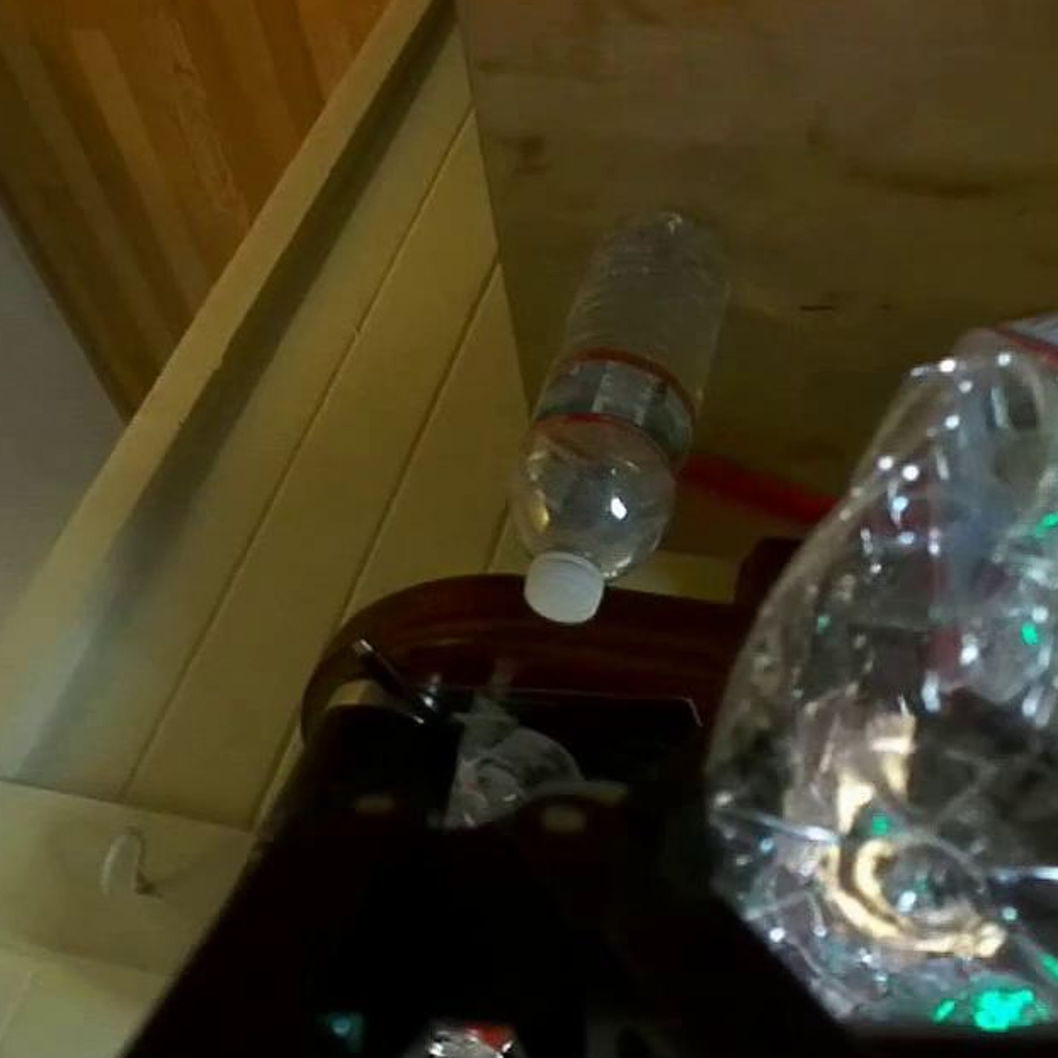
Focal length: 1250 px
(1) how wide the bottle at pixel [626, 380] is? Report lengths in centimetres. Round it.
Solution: 6cm
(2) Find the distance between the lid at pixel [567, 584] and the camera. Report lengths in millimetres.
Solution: 453mm
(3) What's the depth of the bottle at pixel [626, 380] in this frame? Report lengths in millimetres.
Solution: 478mm
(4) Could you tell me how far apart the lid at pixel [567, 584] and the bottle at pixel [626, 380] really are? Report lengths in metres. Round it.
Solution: 0.09m
